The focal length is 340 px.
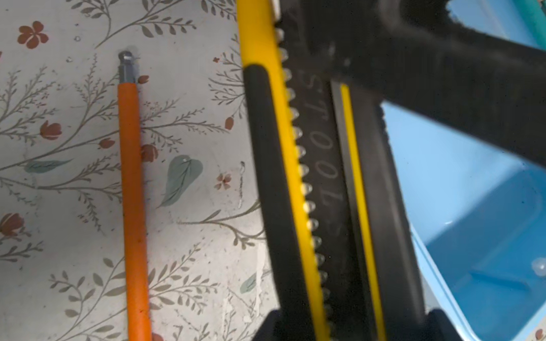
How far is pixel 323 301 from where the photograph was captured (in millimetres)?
83

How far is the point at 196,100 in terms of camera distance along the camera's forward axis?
25.2 cm

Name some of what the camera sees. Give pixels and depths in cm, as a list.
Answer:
- yellow utility knife (258, 31): 7.5 cm

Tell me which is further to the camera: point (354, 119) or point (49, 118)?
point (49, 118)

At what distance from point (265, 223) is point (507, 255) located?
23.2cm

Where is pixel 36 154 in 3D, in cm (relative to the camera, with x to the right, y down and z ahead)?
(-13.7, -1.1, 24.6)

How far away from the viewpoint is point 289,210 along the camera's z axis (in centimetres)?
8.0

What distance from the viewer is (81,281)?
0.238 metres

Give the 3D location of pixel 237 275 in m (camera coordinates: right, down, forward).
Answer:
(-0.019, 0.062, 0.240)

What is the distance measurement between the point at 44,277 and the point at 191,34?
0.163 metres

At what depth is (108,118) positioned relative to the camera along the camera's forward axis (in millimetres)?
249

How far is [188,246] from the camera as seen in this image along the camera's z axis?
9.52 inches

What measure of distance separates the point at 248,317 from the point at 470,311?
0.141 metres

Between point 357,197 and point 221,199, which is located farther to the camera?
point 221,199

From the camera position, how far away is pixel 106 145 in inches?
9.75

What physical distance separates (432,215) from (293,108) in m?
0.208

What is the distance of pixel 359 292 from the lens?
80 millimetres
